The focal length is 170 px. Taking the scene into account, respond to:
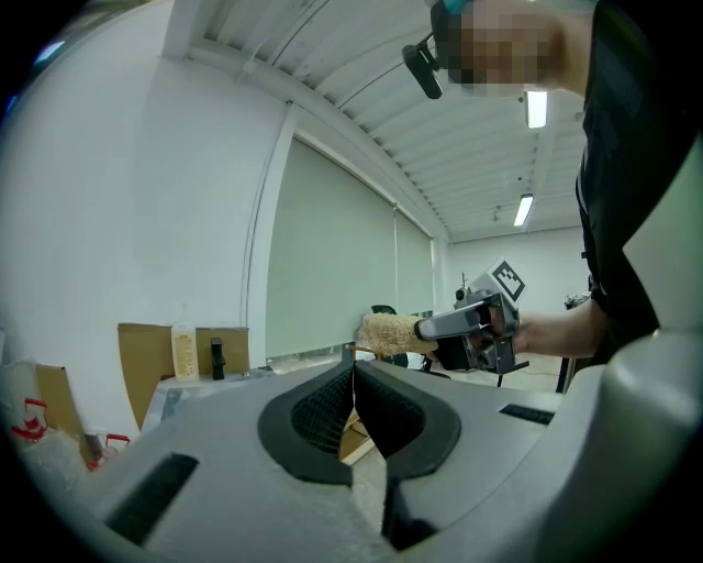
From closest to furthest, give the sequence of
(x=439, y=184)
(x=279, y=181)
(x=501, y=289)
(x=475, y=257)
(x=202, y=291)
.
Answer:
(x=501, y=289) < (x=202, y=291) < (x=279, y=181) < (x=439, y=184) < (x=475, y=257)

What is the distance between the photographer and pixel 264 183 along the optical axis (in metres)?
0.853

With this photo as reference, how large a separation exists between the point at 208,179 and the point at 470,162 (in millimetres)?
2795

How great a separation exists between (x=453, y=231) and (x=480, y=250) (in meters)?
0.845

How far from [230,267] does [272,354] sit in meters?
0.636

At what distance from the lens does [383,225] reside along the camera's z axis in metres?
2.177

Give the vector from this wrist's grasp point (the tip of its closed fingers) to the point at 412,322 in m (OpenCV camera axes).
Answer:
(0.068, 0.002, 0.085)

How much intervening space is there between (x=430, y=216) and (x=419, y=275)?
1.215m

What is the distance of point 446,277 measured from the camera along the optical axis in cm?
362.3

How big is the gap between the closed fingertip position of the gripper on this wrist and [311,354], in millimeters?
1508

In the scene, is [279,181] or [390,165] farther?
[390,165]

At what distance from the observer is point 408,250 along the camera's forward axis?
8.765 ft

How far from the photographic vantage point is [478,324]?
0.564 feet

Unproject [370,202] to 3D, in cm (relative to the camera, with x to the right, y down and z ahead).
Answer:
(25.0, -96.7, 201.9)

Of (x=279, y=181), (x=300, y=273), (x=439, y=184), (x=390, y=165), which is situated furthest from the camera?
(x=439, y=184)

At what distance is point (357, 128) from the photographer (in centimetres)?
149.8

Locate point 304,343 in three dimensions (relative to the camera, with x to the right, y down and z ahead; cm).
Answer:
(-35.3, 50.0, 118.5)

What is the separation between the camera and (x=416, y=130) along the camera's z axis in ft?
4.687

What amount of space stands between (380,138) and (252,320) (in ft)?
7.448

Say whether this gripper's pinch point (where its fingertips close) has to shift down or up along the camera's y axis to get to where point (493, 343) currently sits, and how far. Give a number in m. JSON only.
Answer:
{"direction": "down", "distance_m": 0.033}

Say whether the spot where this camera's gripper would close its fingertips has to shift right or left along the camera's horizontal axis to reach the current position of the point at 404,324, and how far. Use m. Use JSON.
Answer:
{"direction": "right", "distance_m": 0.058}

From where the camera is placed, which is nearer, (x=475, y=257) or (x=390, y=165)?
(x=390, y=165)

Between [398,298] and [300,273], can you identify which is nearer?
[300,273]

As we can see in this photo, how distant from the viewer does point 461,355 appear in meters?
0.208

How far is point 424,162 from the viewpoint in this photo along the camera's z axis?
1910 millimetres

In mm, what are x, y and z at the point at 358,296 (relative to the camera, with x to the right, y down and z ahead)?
(74, 188, 1672)

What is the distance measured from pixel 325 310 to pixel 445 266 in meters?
3.411
